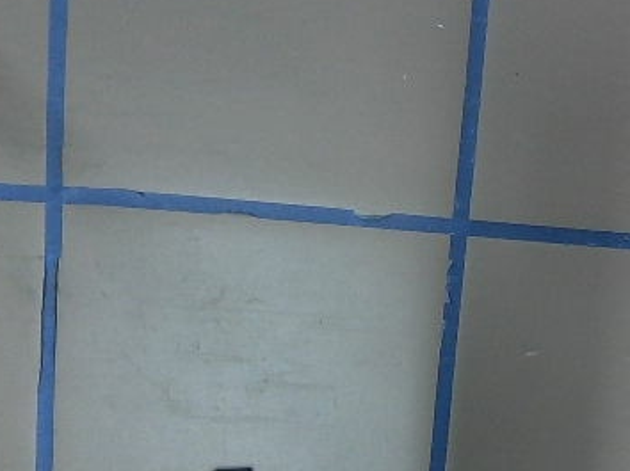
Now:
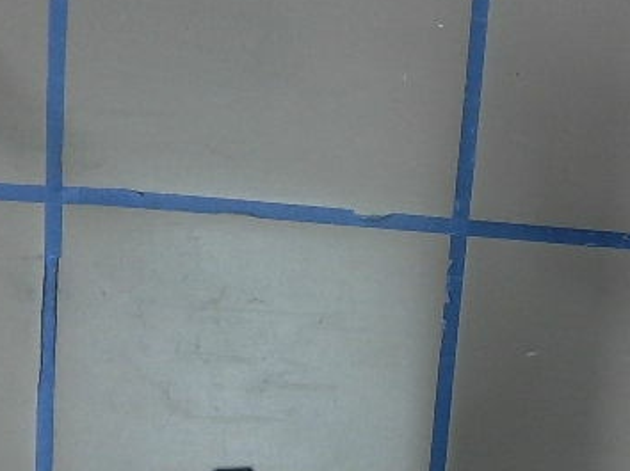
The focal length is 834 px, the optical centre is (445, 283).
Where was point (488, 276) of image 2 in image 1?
[488, 276]
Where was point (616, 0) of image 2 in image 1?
[616, 0]
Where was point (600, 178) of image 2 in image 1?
[600, 178]
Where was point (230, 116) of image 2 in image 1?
[230, 116]
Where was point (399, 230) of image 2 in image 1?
[399, 230]
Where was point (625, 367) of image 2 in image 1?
[625, 366]
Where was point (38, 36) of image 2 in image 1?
[38, 36]
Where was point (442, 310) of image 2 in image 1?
[442, 310]
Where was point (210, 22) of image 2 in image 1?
[210, 22]
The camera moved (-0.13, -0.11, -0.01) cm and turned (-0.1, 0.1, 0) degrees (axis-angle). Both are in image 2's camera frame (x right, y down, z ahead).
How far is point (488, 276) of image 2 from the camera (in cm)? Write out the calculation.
Same point in image 1: (488, 276)
Lens distortion: small
Without the rotation = (488, 276) rotated by (0.1, -0.1, 0) degrees = (487, 275)
Parallax in x = 487 − 488 = -1 px, too small to triangulate
Depth by eye ≈ 49.7 cm
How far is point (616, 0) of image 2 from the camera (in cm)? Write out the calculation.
Same point in image 1: (616, 0)
Lens distortion: small
Without the rotation = (616, 0) rotated by (0.1, -0.1, 0) degrees = (615, -2)
Parallax in y = -2 − 0 = -2 px, too small to triangulate
Depth by eye ≈ 48.0 cm
